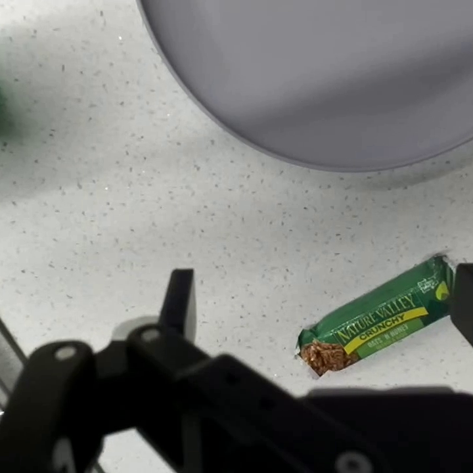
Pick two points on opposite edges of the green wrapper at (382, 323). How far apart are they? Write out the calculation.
True span ~ 4.2 cm
Edges: (366, 293), (394, 343)
Span in pixels = sqrt((394 - 366)**2 + (343 - 293)**2) = 57 px
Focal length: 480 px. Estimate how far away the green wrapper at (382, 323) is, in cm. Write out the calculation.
Depth = focal length * true span / span in pixels = 480 * 4.2 / 57 = 35.4 cm
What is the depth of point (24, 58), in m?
0.287
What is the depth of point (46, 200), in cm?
32.9
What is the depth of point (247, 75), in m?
0.289
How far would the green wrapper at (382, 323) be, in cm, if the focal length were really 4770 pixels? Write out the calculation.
Depth = focal length * true span / span in pixels = 4770 * 4.2 / 57 = 351.5 cm
